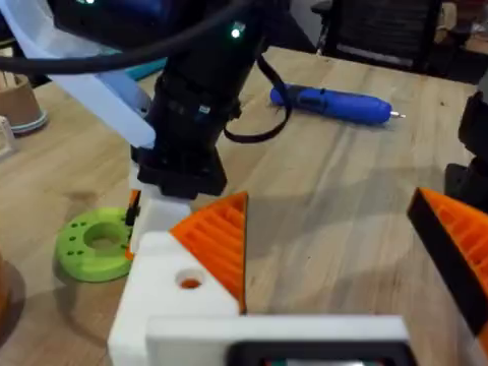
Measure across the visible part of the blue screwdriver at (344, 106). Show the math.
Actual span ≈ 4.3 cm
Endpoints: (343, 119), (347, 93)
Apparent span = √((347 - 343)² + (119 - 93)²) = 26 px
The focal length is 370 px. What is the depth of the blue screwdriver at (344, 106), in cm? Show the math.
Distance from the camera = focal length × actual span / apparent span = 370 × 4.3 / 26 = 61.2 cm
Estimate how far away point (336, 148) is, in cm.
56.2
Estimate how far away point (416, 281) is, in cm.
36.7
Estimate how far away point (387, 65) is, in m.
1.699
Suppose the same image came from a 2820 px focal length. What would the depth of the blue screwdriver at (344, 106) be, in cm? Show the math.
Distance from the camera = focal length × actual span / apparent span = 2820 × 4.3 / 26 = 466.4 cm
